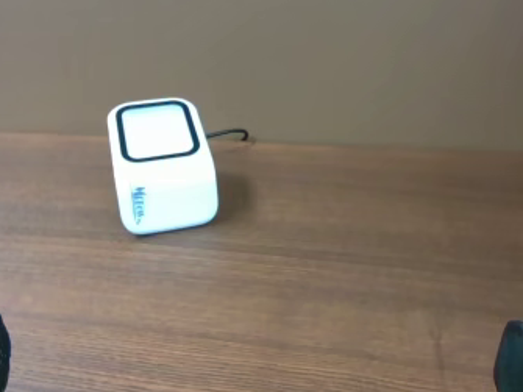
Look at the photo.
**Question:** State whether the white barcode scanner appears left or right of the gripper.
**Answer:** Left

